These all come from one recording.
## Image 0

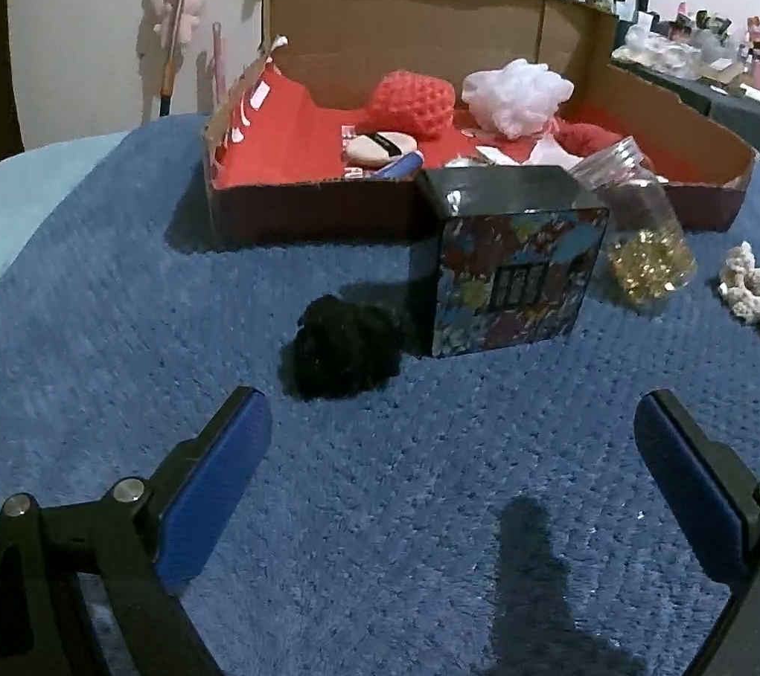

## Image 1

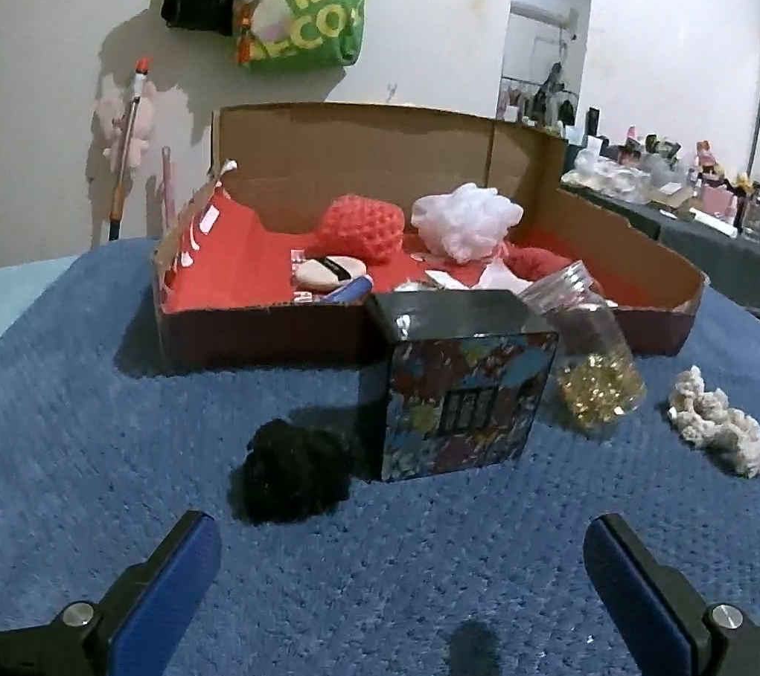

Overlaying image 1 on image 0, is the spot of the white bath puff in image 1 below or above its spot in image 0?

below

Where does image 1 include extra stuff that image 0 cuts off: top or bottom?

top

